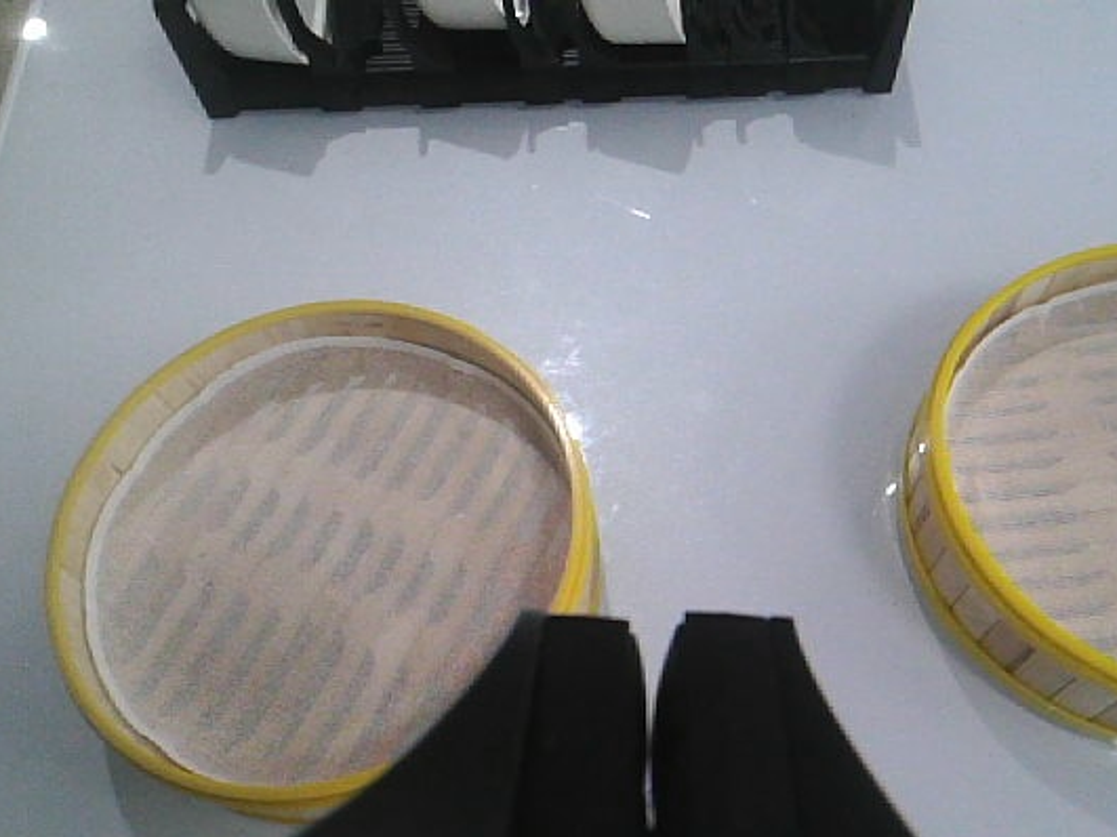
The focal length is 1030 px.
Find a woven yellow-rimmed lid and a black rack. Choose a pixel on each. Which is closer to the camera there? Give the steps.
Woven yellow-rimmed lid: pixel (318, 516), depth ~ 46.6 cm
Black rack: pixel (747, 47), depth ~ 59.2 cm
Depths: 46.6 < 59.2
Closer: woven yellow-rimmed lid
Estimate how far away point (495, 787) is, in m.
0.080
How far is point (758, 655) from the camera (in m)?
0.106
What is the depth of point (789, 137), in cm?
59.4
